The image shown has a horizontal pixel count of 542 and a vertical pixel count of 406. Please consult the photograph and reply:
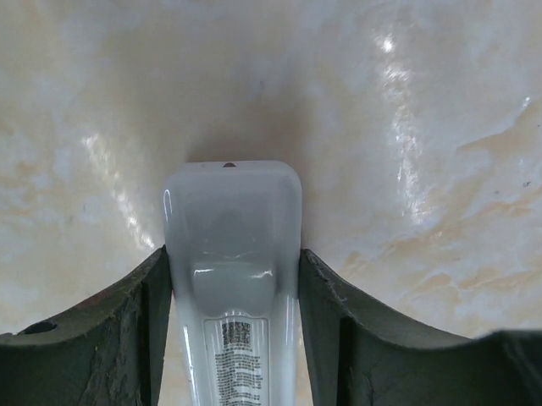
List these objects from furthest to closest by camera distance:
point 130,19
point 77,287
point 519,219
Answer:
point 77,287 > point 519,219 > point 130,19

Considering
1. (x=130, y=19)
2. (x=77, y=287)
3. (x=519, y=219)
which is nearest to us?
(x=130, y=19)

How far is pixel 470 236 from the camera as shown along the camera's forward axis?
14.8cm

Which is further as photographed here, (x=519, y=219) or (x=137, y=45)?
(x=519, y=219)

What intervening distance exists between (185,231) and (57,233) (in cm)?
7.0

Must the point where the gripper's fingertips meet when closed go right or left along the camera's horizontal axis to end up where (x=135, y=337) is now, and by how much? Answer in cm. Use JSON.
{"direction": "left", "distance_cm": 2.0}

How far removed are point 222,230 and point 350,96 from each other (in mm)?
64

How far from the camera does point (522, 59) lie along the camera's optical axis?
0.122 metres

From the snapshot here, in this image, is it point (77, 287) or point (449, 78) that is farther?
point (77, 287)

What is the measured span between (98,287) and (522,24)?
18.9cm

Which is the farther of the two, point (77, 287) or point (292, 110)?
point (77, 287)

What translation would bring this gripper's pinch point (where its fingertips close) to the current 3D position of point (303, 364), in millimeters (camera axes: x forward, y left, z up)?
(30, -30, -57)

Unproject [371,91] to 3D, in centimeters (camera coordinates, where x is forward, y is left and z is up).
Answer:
(12.7, -3.4, 3.8)

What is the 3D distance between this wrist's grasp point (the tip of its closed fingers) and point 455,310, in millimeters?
98

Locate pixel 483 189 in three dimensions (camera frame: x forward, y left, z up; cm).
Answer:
(14.0, -7.8, 0.5)

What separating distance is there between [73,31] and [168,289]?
0.313 feet

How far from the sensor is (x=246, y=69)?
12.5 cm

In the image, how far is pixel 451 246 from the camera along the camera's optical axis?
0.491 ft

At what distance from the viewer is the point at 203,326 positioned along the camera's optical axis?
0.138 metres

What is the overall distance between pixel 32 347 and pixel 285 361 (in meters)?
0.116

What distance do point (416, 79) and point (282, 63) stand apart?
0.147 ft

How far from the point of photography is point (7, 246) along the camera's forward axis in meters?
0.156

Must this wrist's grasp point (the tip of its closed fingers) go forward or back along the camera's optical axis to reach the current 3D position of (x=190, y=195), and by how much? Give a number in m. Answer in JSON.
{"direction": "back", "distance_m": 0.028}

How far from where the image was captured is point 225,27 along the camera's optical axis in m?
0.120

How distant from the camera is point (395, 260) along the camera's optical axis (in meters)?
0.153

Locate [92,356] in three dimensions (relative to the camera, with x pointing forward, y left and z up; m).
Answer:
(0.064, 0.033, -0.028)

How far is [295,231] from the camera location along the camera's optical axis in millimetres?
131
